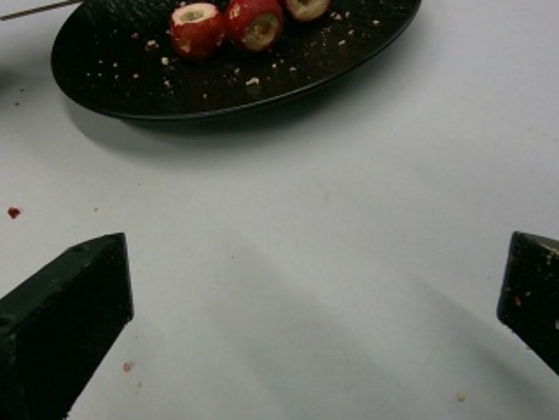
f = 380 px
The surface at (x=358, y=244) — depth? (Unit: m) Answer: Maybe 0.132 m.
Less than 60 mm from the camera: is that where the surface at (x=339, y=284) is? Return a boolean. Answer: False
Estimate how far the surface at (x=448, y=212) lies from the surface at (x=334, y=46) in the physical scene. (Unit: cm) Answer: approx 9.7 cm
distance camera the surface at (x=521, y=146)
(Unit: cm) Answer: It's 14.7 cm away.
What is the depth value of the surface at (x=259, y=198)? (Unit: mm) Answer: Roughly 152 mm.
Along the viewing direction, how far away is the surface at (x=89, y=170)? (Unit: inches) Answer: Depth: 7.0 in.
